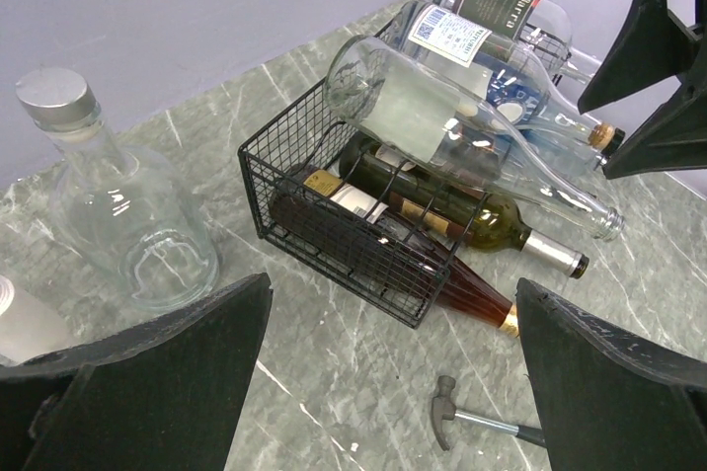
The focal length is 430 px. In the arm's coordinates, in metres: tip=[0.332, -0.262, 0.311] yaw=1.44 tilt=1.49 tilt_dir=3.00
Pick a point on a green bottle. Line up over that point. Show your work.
Green bottle: pixel (486, 219)
Spot straight below the gripper: (347, 434)
Offset right in the picture ≈ 0.124 m
Offset up in the picture ≈ 0.204 m
Picture right, in the arm's axes = (cos(yaw), sin(yaw)) = (cos(1.44), sin(1.44)) = (0.130, 0.991)
Picture up, in the arm's axes = (-sin(yaw), cos(yaw)) = (-0.991, 0.130)
Move = offset right × picture right + offset up × picture up = 0.124 × (0.130, 0.991) + 0.204 × (-0.991, 0.130) = (-0.186, 0.149) m
Goal = tip + move = (0.332, -0.262) + (-0.186, 0.149) = (0.146, -0.113) m
Length of the move = √((-0.186)² + 0.149²) = 0.238 m
Lined up before the move (within 0.02 m)? 0.238 ≥ 0.02, so no
